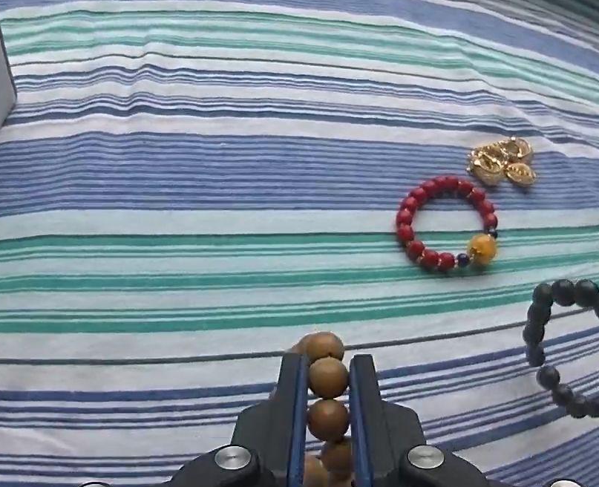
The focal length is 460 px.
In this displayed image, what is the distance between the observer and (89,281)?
18.2cm

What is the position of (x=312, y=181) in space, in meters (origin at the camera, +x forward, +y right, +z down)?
(0.234, 0.007, -0.032)

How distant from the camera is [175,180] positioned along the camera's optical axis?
0.217 m

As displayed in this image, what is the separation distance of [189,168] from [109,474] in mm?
146

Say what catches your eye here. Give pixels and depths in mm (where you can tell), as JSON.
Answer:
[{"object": "brown wooden bead bracelet", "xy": [326, 414]}, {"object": "amber bead", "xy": [482, 250], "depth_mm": 222}]

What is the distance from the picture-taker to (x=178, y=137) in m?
0.231

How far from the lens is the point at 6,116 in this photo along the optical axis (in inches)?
8.11

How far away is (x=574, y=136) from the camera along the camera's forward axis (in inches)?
12.40

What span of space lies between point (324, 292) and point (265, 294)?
1.05 inches

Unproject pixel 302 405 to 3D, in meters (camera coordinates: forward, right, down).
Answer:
(0.100, 0.000, 0.037)

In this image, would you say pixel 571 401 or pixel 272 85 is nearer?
pixel 571 401

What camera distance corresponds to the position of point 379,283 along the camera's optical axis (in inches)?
8.36

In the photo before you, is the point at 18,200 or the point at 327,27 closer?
the point at 18,200

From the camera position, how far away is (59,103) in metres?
0.227

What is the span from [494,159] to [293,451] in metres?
0.239

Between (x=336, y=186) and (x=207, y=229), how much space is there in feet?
0.233

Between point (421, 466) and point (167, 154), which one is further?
point (167, 154)

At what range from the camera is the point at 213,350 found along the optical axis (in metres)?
0.180
